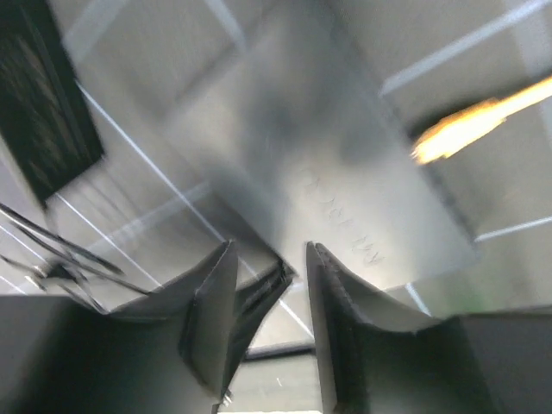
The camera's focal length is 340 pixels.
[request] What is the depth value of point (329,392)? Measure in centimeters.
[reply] Somewhere near 7 cm.
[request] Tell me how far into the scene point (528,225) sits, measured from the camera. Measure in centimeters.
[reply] It's roughly 18 cm from the lens.
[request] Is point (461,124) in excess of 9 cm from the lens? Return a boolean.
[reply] true
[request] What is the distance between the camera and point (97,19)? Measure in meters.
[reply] 0.17 m from the camera.
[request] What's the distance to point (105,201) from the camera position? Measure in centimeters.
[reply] 26 cm, roughly.
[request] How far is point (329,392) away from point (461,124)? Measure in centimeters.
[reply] Somewhere around 13 cm.
